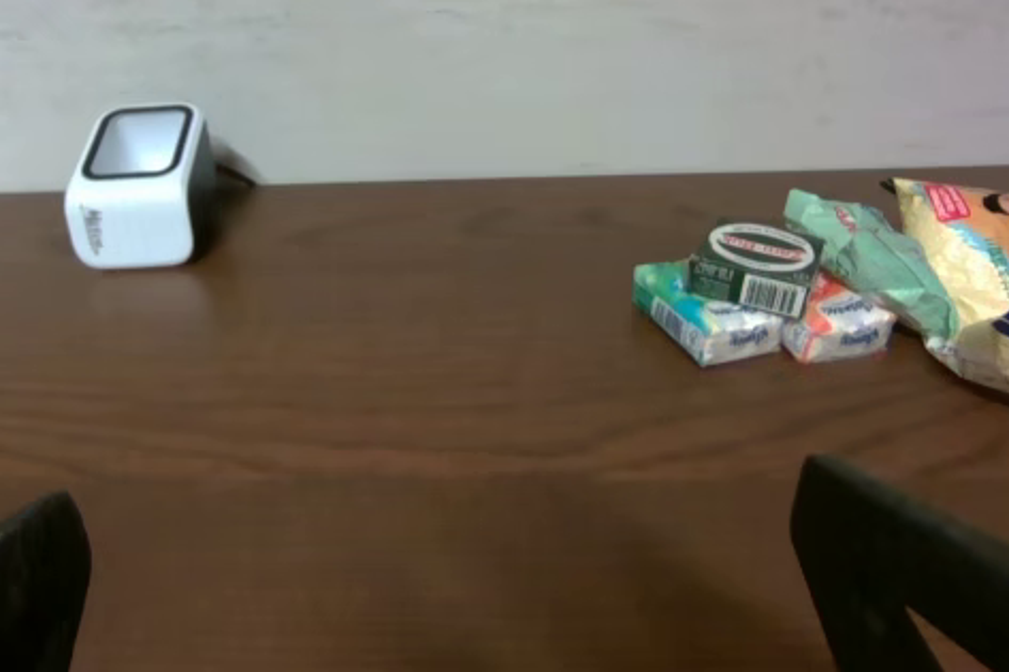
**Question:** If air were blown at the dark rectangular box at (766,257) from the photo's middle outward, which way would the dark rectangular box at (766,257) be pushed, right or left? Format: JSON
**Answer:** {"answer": "right"}

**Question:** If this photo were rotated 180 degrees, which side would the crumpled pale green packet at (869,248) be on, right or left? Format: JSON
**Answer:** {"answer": "left"}

